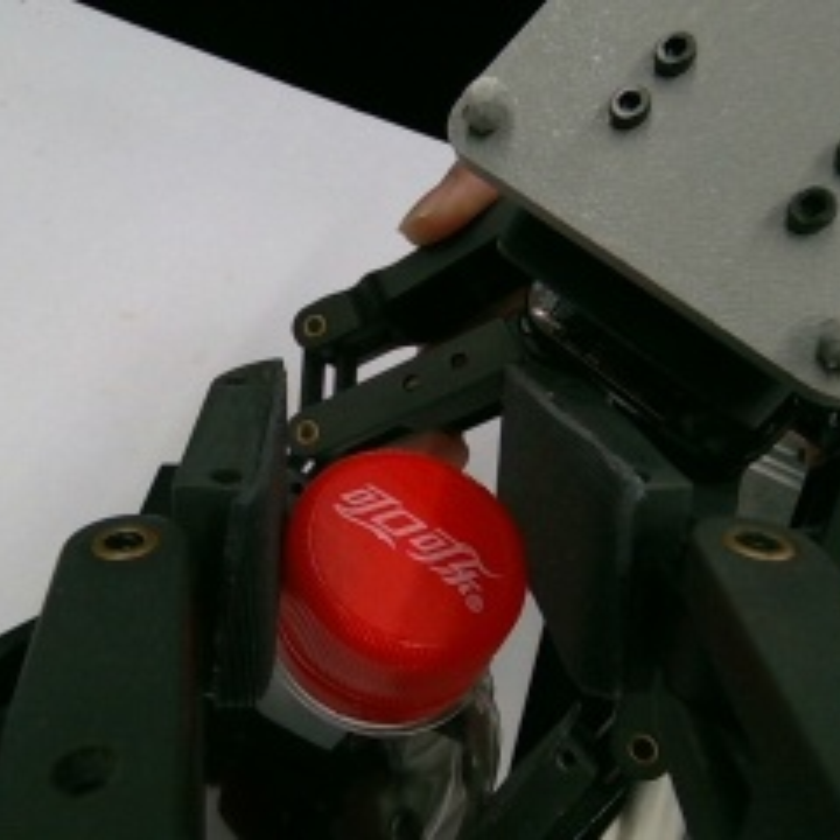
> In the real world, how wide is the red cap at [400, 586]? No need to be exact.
3cm
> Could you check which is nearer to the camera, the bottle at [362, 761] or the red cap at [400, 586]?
the red cap
